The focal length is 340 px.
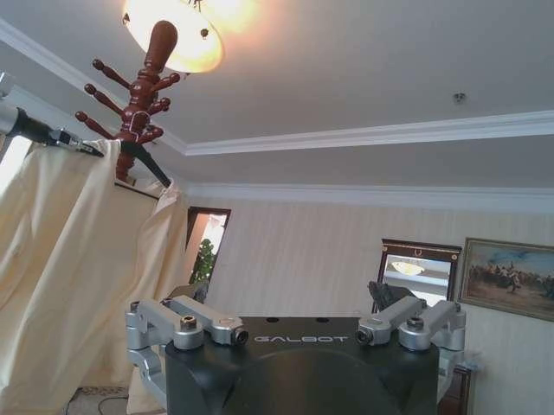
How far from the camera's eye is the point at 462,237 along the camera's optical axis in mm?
3265

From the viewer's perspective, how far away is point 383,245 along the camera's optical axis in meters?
3.600

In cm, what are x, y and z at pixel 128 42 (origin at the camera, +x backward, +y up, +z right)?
(-267.7, 133.2, -114.8)

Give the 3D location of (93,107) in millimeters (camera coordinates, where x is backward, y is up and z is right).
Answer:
(-3763, 1143, -2009)

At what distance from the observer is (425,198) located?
11.784ft

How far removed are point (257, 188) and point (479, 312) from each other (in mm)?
3134

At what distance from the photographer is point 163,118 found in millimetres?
3816

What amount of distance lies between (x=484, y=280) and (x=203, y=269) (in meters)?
3.727

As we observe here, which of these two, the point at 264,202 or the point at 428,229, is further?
the point at 264,202

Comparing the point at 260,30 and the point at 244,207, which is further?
the point at 244,207

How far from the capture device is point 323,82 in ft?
8.388

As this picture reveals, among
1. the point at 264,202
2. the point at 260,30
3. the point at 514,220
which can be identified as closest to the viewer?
the point at 260,30

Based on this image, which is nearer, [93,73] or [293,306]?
[93,73]

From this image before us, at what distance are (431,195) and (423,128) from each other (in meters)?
1.066

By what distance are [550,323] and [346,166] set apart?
2.185 meters

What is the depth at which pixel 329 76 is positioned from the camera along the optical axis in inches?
97.42

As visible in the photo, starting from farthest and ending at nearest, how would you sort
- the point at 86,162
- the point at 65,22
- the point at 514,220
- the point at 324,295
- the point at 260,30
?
the point at 324,295
the point at 514,220
the point at 65,22
the point at 260,30
the point at 86,162

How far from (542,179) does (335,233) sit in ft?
6.651

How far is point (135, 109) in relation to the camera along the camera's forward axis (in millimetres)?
1071

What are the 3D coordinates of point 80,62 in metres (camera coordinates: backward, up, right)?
(-3.152, 1.383, -1.807)

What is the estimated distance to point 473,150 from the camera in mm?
2700

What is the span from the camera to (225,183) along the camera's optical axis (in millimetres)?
5345

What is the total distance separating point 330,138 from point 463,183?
4.553ft
